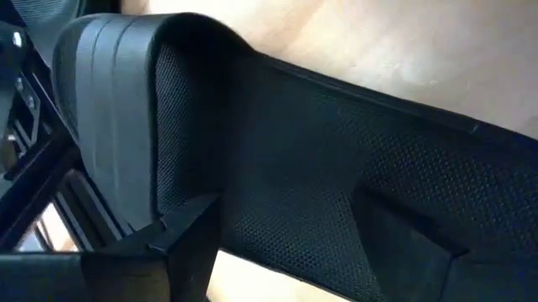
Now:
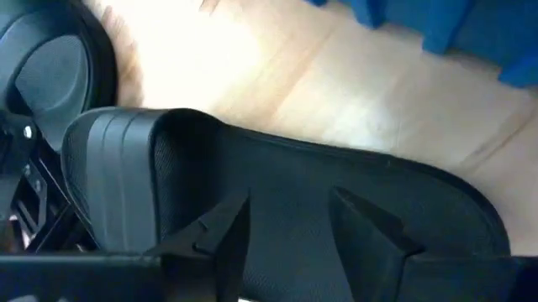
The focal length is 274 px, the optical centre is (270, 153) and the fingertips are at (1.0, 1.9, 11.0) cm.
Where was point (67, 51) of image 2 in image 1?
out of view
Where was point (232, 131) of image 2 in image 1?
[256, 57]
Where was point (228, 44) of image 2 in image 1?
out of view
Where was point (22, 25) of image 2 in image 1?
out of view
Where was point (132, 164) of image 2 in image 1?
[126, 83]
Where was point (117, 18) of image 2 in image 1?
out of view
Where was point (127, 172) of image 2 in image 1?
[119, 93]
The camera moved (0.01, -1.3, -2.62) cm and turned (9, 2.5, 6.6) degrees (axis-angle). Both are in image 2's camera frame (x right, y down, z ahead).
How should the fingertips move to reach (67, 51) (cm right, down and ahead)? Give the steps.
Match in image 1: out of view, so can't triangulate
Depth ≈ 21.3 cm
Right of the camera ≈ -16.0 cm
Down from the camera ≈ -8.0 cm
Offset = (right, down, depth) - fingertips = (-16.0, -8.0, 21.3) - (1.0, 1.9, 11.0) = (-17.0, -9.9, 10.3) cm
Is that point where the fingertips would close? no
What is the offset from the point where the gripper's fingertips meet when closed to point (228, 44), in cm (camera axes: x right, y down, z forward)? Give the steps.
Match in image 1: out of view, so can't triangulate
Depth ≈ 17.2 cm
Right of the camera = (x - centre x) · depth / focal length = (228 - 270) · 17.2 / 274 = -2.6 cm
Down from the camera = (y - centre y) · depth / focal length = (44 - 153) · 17.2 / 274 = -6.8 cm
Offset = (right, down, depth) - fingertips = (-2.6, -6.8, 17.2) - (1.0, 1.9, 11.0) = (-3.6, -8.7, 6.2) cm
Is that point where the fingertips would close? no
